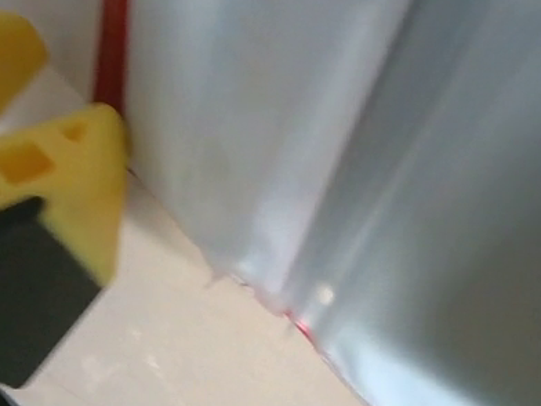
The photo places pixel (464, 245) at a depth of 9 cm.
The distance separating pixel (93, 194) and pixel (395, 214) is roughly 6 cm.
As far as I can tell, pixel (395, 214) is 10 cm from the camera.
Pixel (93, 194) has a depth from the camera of 12 cm.
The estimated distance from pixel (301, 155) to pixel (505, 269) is 4 cm.
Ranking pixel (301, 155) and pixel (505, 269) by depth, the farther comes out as pixel (301, 155).
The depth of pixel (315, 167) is 11 cm.
